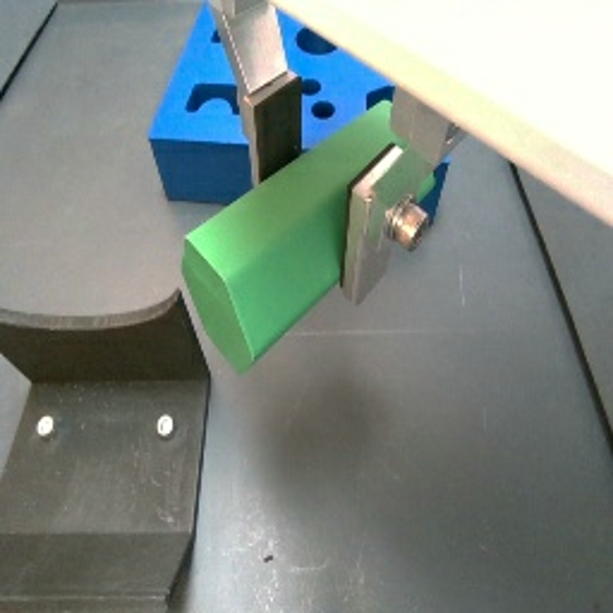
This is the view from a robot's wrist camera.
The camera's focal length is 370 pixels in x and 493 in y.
Query: which is deeper the surface at (547, 298) or the surface at (92, 487)
Result: surface at (547, 298)
Query: Is the surface at (106, 398) in excess of 10cm from the lens? True or false?
Result: True.
Query: What's the camera-distance offset of the surface at (130, 144) beyond the surface at (573, 257), in centimeters? Just the number.
Result: 9.5
Query: How far from the camera would you say the surface at (243, 49) is, in centimeters? Just the number.
Result: 11.8
Query: From this vantage point, how far off is the surface at (506, 355), in centimeters? Just the number.
Result: 25.5
